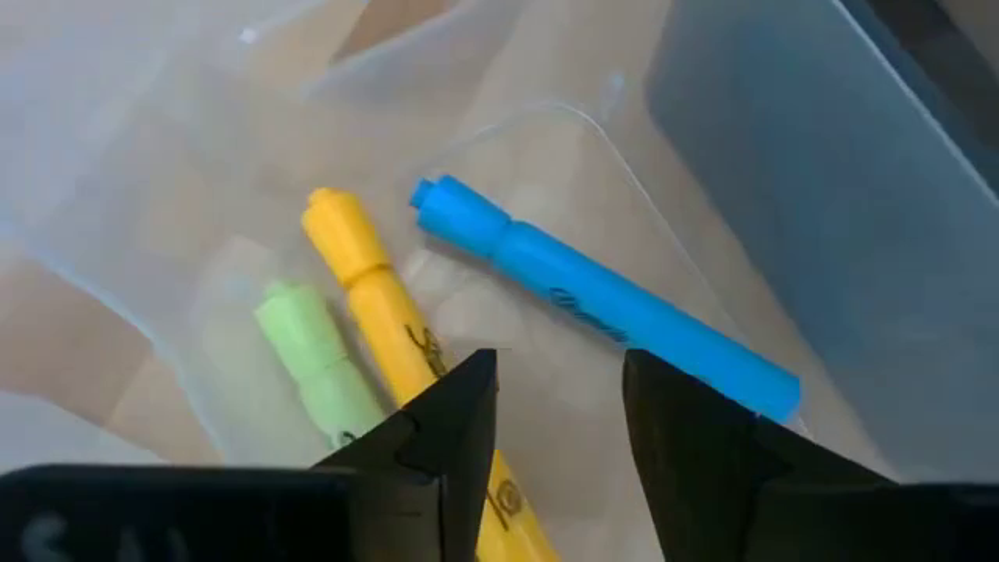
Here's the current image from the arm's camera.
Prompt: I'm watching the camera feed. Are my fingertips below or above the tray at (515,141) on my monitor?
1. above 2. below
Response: 2.

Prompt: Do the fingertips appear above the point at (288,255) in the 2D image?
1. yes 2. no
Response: 2.

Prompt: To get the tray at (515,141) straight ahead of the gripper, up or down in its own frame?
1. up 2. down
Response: 1.

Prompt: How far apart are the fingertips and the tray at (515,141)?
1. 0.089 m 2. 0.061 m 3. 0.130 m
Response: 1.

